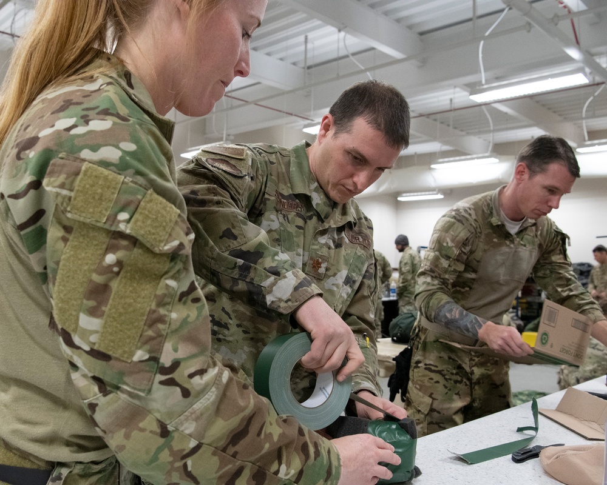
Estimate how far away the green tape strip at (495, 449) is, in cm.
158.1
